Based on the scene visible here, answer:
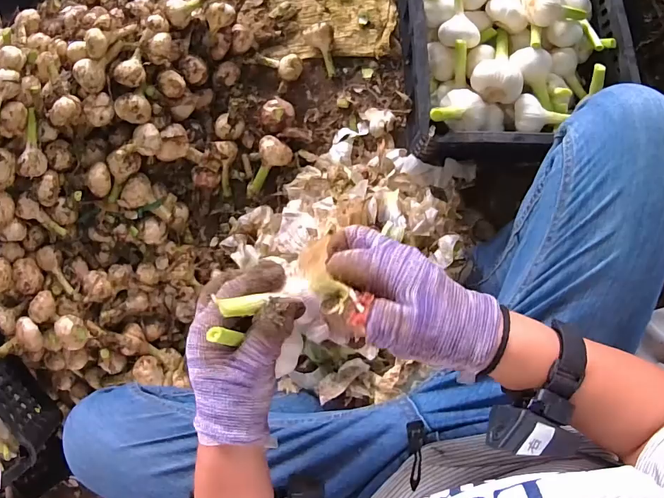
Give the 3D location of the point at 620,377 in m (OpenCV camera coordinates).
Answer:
(0.200, 0.096, 0.246)

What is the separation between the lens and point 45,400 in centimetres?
64.3

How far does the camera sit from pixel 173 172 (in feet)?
2.27

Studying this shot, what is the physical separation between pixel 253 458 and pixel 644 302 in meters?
0.36

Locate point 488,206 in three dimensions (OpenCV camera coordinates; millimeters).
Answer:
(260, -68, 687)

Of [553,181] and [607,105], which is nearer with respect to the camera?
[607,105]

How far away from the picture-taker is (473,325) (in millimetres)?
256

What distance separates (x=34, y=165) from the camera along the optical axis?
0.52m

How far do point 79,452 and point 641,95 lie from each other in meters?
0.67

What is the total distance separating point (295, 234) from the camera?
553mm

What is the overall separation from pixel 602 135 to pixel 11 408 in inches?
31.97

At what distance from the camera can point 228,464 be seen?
27.9 centimetres

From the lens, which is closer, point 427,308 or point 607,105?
point 427,308

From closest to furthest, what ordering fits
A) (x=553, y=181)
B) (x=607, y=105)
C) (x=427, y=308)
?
(x=427, y=308) < (x=607, y=105) < (x=553, y=181)

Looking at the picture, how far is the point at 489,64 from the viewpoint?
46.4 centimetres

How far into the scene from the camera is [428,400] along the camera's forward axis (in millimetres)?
398

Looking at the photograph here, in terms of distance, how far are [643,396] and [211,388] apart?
304 millimetres

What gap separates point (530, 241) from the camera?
39.8 cm

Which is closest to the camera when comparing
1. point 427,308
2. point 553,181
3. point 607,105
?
point 427,308

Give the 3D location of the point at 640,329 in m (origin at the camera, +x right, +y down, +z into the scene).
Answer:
(0.300, 0.087, 0.342)

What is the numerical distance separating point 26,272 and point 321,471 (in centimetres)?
53.5

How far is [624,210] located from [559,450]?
0.21 meters
